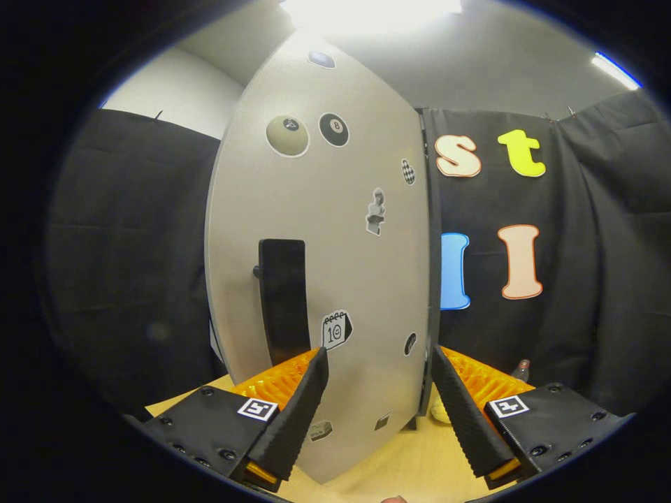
Question: Report the depth value at pixel [528, 279]. I need it in m. Just the number.
Answer: 0.548

Question: Report the depth value at pixel [199, 355]. I need it in m. Just the number.
Answer: 0.843

Question: Report the depth value at pixel [459, 335]. I need it in m. Just the number.
Answer: 0.653

Question: Report the depth value at pixel [564, 208]. I need it in m. Just the number.
Answer: 0.473

Question: Report the depth value at pixel [485, 330]. I need it in m. Just the number.
Answer: 0.609

Question: Report the depth value at pixel [521, 270]. I need it in m. Just the number.
Answer: 0.565

Question: Let me know the depth of pixel [429, 423]. I need it in m. Just the number.
Answer: 0.399

